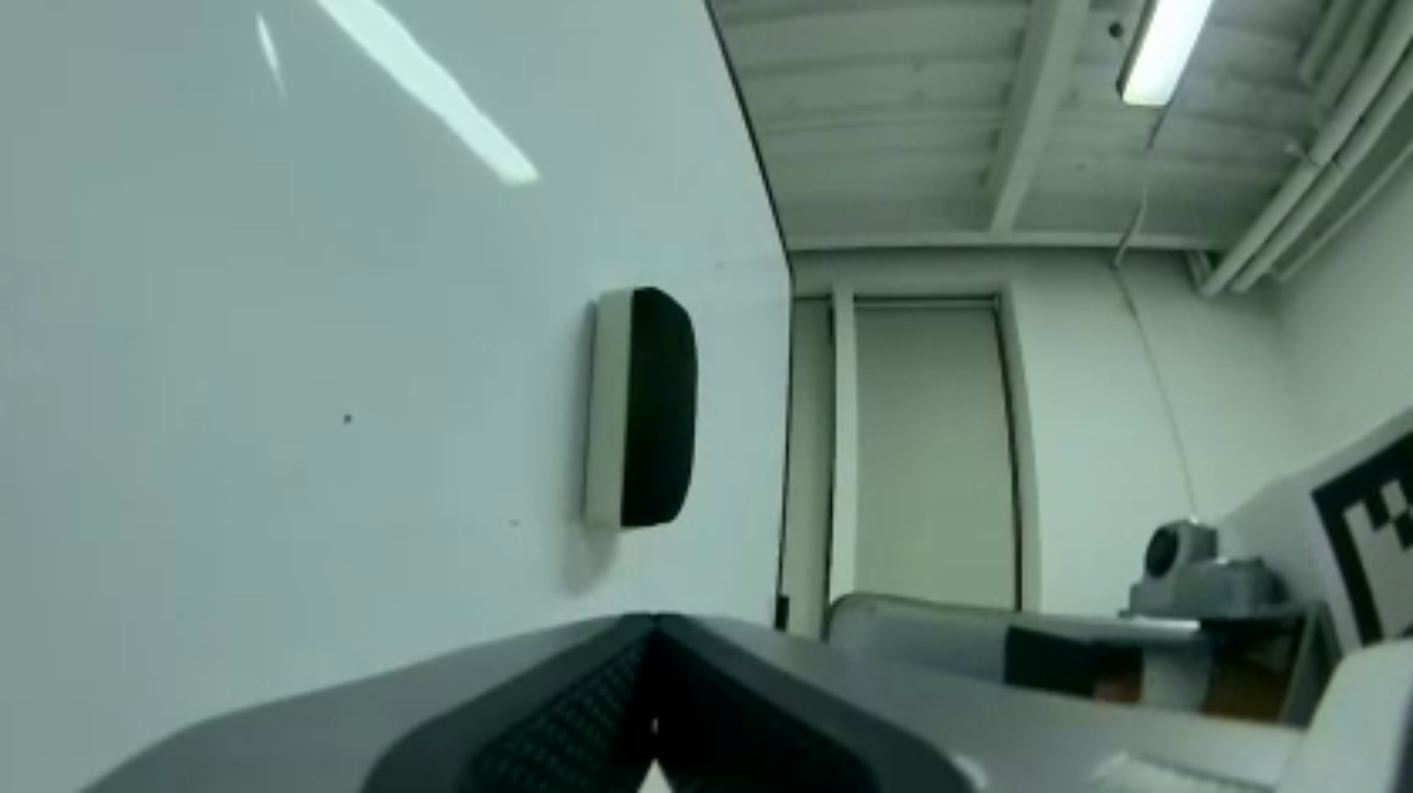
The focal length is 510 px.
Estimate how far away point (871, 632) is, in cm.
11.5
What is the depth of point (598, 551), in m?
0.233
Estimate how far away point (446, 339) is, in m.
0.148
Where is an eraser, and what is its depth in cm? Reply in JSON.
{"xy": [642, 409], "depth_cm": 21.5}
